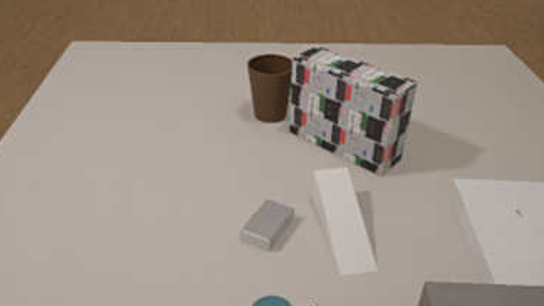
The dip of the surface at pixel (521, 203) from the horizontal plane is 0 degrees.
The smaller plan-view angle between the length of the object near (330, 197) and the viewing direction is 10 degrees.
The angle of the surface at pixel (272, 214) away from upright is 90 degrees.
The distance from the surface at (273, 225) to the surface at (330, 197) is 8 cm.
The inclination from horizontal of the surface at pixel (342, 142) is 90 degrees.
